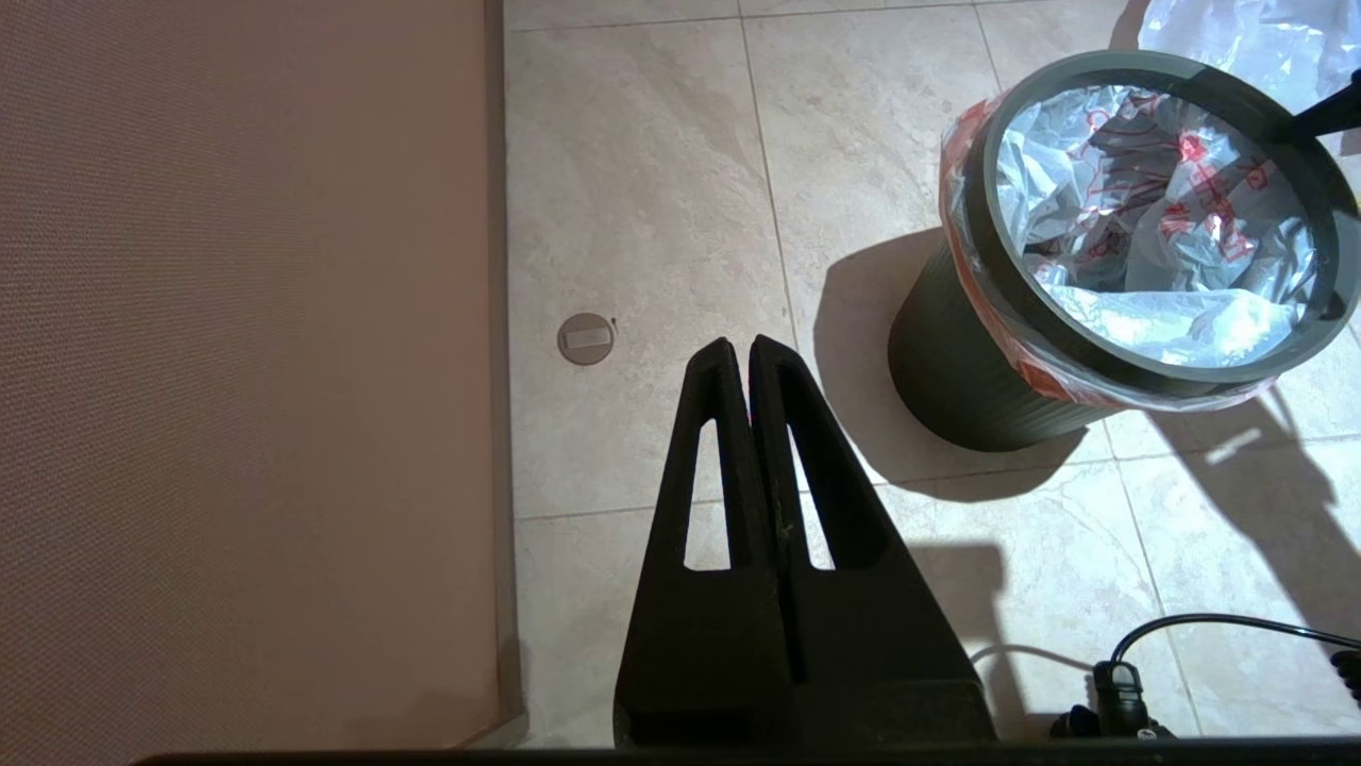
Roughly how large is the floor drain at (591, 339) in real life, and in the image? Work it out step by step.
Actual span ≈ 5.7 cm
Edge pixels: (558, 339), (612, 339)
Span in pixels = 612 - 558 = 54 px
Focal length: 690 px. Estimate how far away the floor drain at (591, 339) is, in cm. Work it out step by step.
Distance from the camera = focal length · actual span / span in pixels = 690 · 5.7 / 54 = 72.8 cm
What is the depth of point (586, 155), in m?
0.821
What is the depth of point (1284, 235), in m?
0.460
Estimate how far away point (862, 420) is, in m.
0.707
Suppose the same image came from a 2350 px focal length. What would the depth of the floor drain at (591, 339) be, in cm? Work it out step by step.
Distance from the camera = focal length · actual span / span in pixels = 2350 · 5.7 / 54 = 248.1 cm
